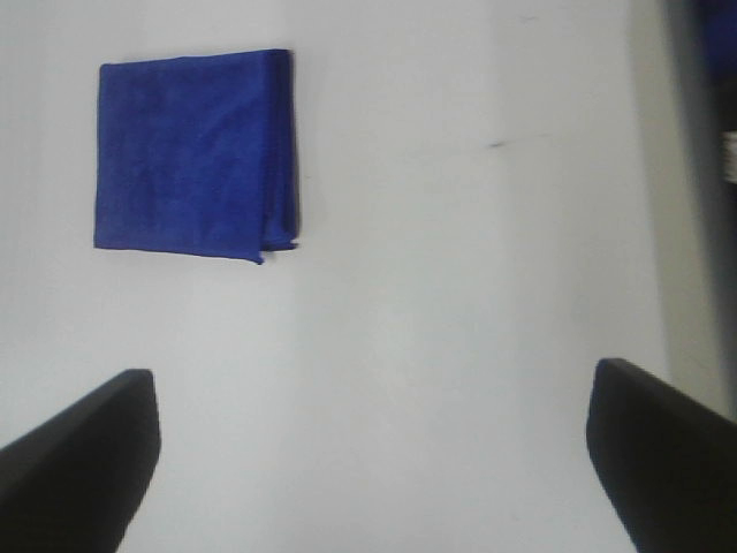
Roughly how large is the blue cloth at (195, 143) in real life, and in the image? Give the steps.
Real size ≈ 15.3 cm
Opposite edges: (195, 58), (195, 254)
Size in the image = 254 − 58 = 196 px
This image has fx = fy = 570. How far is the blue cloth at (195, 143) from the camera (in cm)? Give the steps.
Distance = focal length × real size ÷ size in the image = 570 × 15.3 ÷ 196 = 44.5 cm
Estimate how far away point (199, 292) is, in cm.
46.0
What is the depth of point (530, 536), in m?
0.38
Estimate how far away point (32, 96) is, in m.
0.53
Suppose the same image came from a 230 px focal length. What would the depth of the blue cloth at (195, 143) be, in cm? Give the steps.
Distance = focal length × real size ÷ size in the image = 230 × 15.3 ÷ 196 = 18.0 cm
